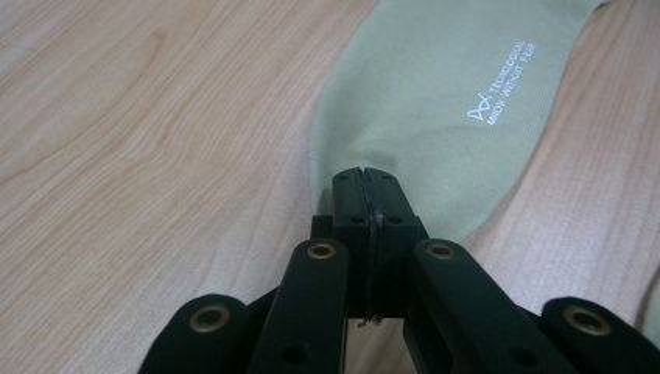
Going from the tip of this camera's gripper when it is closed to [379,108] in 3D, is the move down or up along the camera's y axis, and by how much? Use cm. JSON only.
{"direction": "up", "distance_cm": 3.4}

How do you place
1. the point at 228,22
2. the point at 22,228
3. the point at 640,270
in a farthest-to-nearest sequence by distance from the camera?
the point at 228,22 → the point at 22,228 → the point at 640,270

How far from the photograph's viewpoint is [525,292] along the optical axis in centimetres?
9.9

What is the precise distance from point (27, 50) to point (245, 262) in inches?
6.47

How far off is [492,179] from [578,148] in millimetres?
38

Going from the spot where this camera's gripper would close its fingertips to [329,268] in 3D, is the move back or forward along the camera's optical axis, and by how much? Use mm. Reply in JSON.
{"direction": "back", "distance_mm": 49}

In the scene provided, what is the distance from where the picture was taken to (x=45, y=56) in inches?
6.47

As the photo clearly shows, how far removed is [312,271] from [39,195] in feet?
0.42

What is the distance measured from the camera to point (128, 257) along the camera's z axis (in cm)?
11.6

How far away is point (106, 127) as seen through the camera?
0.464 feet

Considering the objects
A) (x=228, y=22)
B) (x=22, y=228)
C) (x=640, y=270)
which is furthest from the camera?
(x=228, y=22)

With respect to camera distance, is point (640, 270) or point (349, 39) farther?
point (349, 39)

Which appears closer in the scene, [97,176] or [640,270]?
[640,270]

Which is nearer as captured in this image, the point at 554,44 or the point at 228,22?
the point at 554,44

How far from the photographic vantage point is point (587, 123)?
12.0 centimetres

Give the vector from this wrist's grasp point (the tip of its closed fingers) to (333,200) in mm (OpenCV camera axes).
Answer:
(-9, -4, -29)

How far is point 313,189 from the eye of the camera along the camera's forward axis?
11.0 centimetres

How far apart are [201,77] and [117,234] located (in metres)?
0.07

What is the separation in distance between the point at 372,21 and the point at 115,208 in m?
0.12

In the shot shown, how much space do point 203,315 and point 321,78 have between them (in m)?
0.11

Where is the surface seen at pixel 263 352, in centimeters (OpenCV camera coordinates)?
(-0.9, 2.3, 4.7)

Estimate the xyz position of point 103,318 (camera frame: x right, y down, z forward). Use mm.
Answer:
(-73, 42, 108)

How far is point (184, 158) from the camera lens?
131 mm

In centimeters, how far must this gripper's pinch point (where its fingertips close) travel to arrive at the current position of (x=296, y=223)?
2.2

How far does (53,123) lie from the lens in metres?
0.15

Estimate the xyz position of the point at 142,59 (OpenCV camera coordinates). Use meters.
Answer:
(-0.087, -0.059, 0.156)

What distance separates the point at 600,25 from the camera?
0.14 metres
